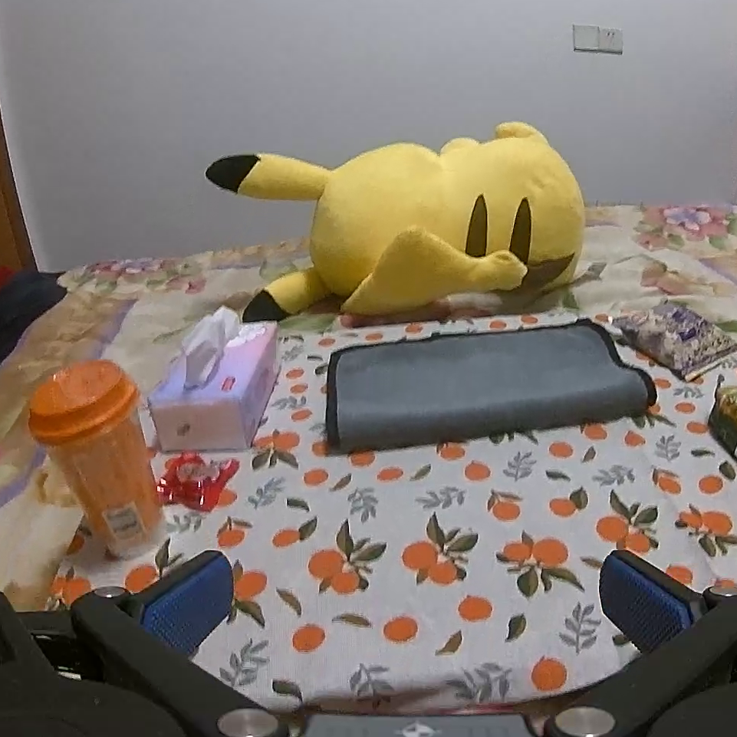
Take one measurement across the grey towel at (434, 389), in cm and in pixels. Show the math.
True size ≈ 30.0 cm
Edge pixels: (327, 402), (630, 366)
Size in the image = √((630 − 327)² + (402 − 366)²) = 305 px
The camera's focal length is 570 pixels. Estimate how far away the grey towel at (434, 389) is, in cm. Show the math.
Distance = focal length × true size / size in the image = 570 × 30.0 / 305 = 56.1 cm
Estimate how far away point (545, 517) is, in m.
0.412
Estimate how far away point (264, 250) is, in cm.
104.4
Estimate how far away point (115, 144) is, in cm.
150.6
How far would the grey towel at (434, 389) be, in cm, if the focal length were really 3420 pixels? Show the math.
Distance = focal length × true size / size in the image = 3420 × 30.0 / 305 = 336.4 cm
